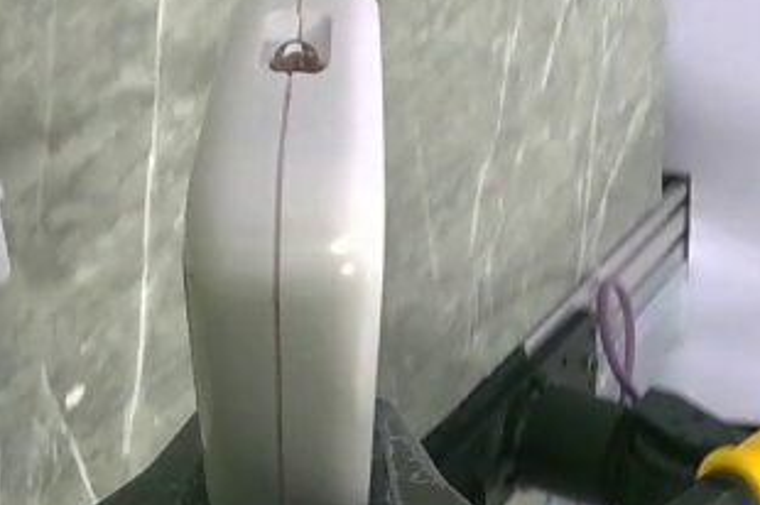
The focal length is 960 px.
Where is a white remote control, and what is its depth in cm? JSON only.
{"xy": [283, 261], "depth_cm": 7.8}
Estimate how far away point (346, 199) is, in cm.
8.1
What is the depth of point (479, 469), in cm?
51.8
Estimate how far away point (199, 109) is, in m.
0.316
